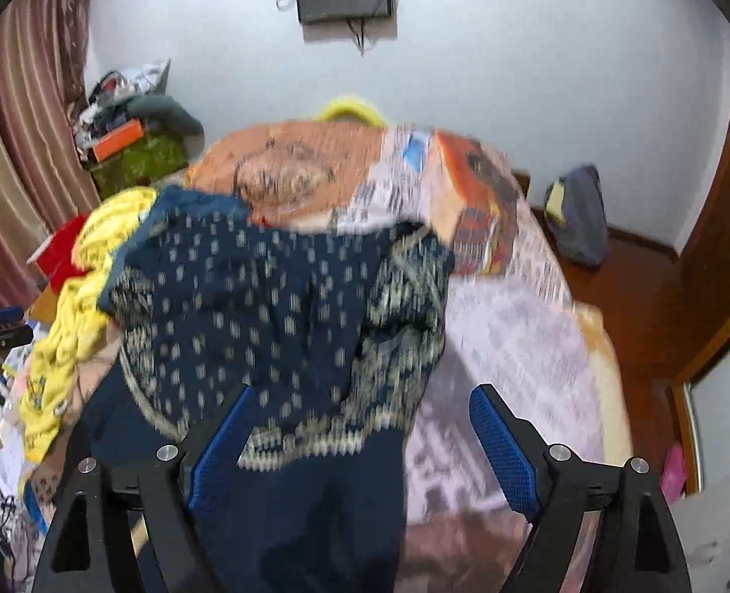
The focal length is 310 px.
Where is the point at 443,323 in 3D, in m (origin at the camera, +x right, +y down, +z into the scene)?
(0.079, 0.026, 0.305)

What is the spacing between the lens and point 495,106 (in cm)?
108.3

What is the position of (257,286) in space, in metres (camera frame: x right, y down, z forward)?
(-0.107, -0.011, 0.298)

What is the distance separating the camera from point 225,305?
287 millimetres

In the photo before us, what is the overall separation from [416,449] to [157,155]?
1.761 metres

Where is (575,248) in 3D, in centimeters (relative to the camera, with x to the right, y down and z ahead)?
(95.3, -22.4, 115.8)

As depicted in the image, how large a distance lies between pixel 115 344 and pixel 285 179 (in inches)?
18.10

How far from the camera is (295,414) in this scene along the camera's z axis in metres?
0.245

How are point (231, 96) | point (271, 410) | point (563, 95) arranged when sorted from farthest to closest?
point (231, 96)
point (563, 95)
point (271, 410)

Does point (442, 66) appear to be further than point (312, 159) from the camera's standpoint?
Yes

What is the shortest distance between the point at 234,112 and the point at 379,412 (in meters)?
1.649

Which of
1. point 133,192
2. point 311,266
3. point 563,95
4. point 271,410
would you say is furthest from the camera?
point 563,95

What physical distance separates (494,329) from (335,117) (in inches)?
51.58

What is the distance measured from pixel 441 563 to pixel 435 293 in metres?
0.255

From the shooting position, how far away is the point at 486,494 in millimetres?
199

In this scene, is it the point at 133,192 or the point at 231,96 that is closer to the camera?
the point at 133,192

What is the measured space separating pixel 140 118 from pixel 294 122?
1082 mm

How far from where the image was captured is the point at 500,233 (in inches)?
19.63

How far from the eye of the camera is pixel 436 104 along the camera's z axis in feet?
3.774

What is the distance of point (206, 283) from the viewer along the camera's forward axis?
295 mm

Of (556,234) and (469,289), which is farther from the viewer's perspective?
(556,234)

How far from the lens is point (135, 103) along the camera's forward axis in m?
0.981

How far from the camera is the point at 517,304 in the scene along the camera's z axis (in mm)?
350
